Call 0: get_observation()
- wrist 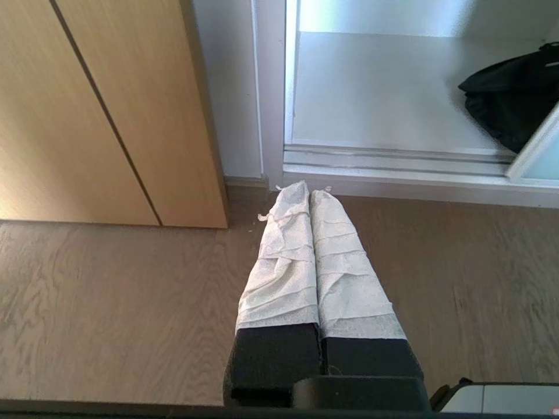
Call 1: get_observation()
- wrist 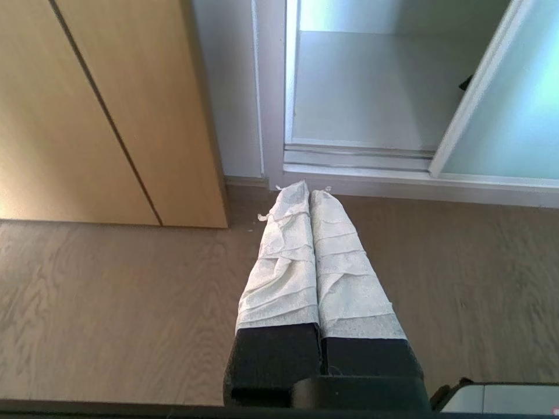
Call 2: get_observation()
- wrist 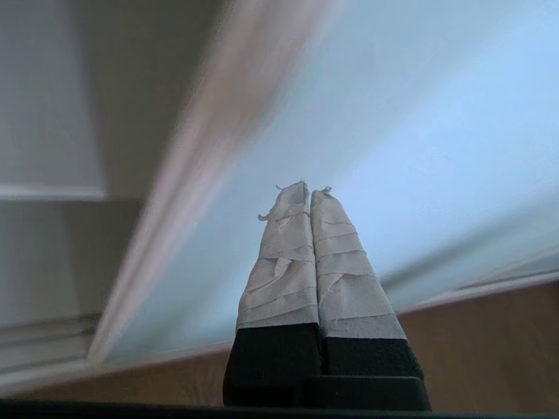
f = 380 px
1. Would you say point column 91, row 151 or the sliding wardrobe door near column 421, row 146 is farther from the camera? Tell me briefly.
Point column 91, row 151.
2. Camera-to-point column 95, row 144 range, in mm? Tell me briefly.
Roughly 411 millimeters from the viewpoint.
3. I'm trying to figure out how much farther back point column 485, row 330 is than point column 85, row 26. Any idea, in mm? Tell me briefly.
Around 858 millimeters deeper.
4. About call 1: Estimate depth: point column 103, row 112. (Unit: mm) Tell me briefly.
I'd say 567 millimeters.
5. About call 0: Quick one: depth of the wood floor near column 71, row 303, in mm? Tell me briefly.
Looks like 757 millimeters.
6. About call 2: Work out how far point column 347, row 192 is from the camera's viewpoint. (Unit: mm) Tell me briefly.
284 millimeters, roughly.
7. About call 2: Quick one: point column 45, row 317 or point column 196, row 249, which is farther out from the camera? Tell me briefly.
I think point column 45, row 317.
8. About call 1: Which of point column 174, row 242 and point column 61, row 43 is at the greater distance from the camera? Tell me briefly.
Point column 174, row 242 is the more distant one.
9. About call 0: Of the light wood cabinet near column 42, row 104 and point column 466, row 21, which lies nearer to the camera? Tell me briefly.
The light wood cabinet near column 42, row 104 sits closer.
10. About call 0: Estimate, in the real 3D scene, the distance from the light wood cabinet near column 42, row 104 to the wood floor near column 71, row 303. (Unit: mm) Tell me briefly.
~409 millimeters
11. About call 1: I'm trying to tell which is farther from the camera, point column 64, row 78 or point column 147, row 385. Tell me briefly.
Point column 147, row 385, I'd say.
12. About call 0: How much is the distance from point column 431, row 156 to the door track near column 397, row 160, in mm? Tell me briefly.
I get 77 millimeters.
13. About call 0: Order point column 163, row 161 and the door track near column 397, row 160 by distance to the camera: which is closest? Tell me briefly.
point column 163, row 161
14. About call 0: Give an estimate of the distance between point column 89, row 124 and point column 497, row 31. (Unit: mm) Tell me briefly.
Best guess: 1166 millimeters.
